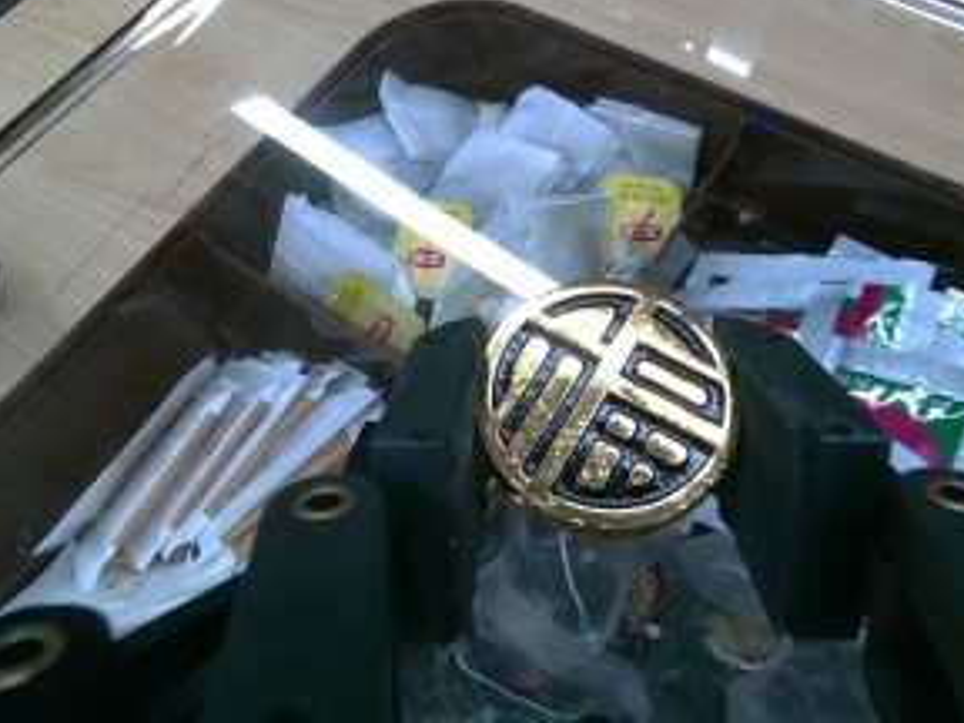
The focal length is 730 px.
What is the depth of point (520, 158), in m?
0.234
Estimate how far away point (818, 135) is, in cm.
22.0
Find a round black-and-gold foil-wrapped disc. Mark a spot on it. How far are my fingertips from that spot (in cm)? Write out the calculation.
Where the fingertips would meet: pixel (595, 363), depth ≈ 11.2 cm
Round black-and-gold foil-wrapped disc: pixel (604, 403), depth ≈ 8.8 cm
Forward = object depth - fingertip depth = 8.8 - 11.2 = -2.4 cm
Right of the fingertips ≈ -0.1 cm
Down from the fingertips ≈ 0.3 cm
Distance = sqrt(forward^2 + right^2 + down^2) = sqrt((-2.4)^2 + (-0.1)^2 + 0.3^2) = 2.4 cm
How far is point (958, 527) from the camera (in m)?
0.063
